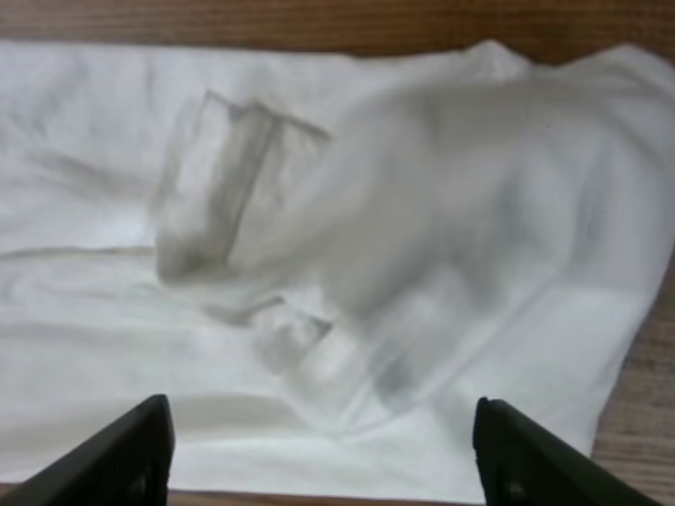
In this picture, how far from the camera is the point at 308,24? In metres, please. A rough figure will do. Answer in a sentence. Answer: Looking through the camera, the point at 308,24 is about 0.16 m away.
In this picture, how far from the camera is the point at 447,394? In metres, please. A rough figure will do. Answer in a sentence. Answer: Looking through the camera, the point at 447,394 is about 0.18 m away.
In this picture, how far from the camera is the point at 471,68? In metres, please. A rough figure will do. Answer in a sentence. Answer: Looking through the camera, the point at 471,68 is about 0.16 m away.
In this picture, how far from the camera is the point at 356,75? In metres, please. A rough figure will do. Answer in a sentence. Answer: Looking through the camera, the point at 356,75 is about 0.16 m away.
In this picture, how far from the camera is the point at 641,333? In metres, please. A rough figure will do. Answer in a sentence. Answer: Looking through the camera, the point at 641,333 is about 0.17 m away.
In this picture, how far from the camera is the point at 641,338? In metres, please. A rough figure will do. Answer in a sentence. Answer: Looking through the camera, the point at 641,338 is about 0.17 m away.
